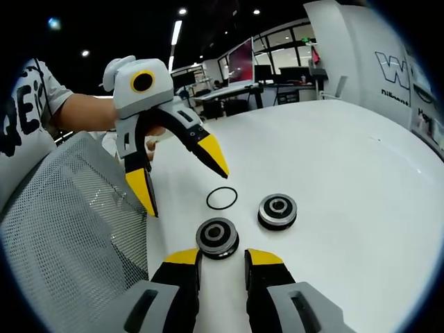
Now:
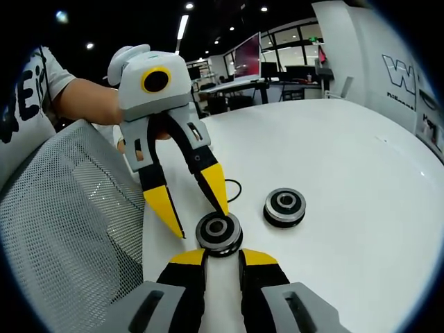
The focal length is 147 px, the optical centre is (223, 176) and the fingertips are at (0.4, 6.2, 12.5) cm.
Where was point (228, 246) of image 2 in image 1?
[226, 249]
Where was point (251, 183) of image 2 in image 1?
[246, 190]
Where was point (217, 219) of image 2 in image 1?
[215, 225]
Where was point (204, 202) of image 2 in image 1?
[202, 209]
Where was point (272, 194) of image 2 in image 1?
[265, 200]
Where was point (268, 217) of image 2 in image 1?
[262, 221]
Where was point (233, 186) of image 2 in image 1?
[229, 193]
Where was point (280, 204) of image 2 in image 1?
[273, 209]
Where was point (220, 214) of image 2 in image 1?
[217, 220]
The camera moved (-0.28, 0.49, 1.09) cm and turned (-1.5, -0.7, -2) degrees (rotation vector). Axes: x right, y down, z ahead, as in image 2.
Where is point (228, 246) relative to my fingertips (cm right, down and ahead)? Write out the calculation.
Match in image 1: (226, 249)
Lens distortion: small
With the camera's turn undone = (226, 249) rotated by (1.5, 0.7, 2) degrees = (225, 244)
Disparity in x = 225 - 228 = -3 px, too small to triangulate
Estimated depth ~ 11.4 cm
Right of the camera ~ 0.4 cm
Down from the camera ~ 5.8 cm
Offset = (right, down, depth) - fingertips = (0.4, 5.8, 11.4) - (0.4, 6.2, 12.5) = (0.0, -0.4, -1.1) cm
Between the fingers? yes
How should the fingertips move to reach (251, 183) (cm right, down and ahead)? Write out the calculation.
Match in image 1: (246, 190)
Lens distortion: small
With the camera's turn undone = (246, 190) rotated by (1.5, 0.7, 2) degrees = (247, 187)
Disparity in x = 247 - 251 = -4 px, too small to triangulate
Estimated depth ~ 19.3 cm
Right of the camera = (x - centre x) * depth / focal length = (251 - 223) * 19.3 / 147 = 3.7 cm
Down from the camera = (y - centre y) * depth / focal length = (183 - 176) * 19.3 / 147 = 0.9 cm
Offset = (right, down, depth) - fingertips = (3.7, 0.9, 19.3) - (0.4, 6.2, 12.5) = (3.3, -5.3, 6.8) cm
Between the fingers? no
